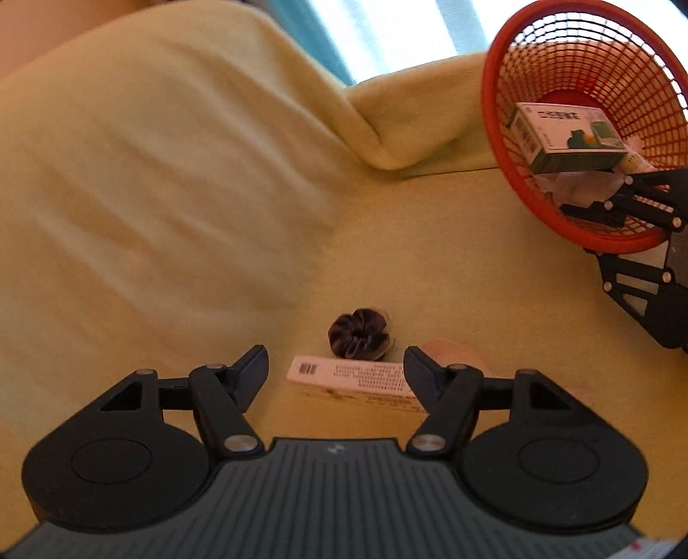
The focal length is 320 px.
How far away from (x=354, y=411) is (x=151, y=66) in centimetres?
41.1

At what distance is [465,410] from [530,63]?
0.335 meters

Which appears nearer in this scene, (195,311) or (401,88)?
(195,311)

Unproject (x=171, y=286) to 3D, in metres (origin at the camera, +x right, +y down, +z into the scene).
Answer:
(-0.150, 0.004, 0.255)

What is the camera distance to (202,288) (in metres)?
0.285

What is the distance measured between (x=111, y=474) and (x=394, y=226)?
1.308 feet

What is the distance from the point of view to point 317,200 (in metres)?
0.444

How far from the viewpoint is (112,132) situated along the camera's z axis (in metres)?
0.217

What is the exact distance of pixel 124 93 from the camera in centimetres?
22.6

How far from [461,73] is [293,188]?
0.286m

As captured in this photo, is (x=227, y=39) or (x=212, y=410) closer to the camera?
(x=212, y=410)

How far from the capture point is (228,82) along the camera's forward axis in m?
0.308

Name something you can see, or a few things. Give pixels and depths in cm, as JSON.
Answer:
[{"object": "white box", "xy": [348, 376], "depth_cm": 24.3}]

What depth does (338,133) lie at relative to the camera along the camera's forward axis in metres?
0.457

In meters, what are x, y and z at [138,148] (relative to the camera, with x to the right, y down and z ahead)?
(-0.192, -0.126, 0.240)

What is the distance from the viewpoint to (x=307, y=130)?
0.412 metres

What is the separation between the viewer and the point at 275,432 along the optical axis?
283mm

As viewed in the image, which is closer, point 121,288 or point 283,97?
point 121,288
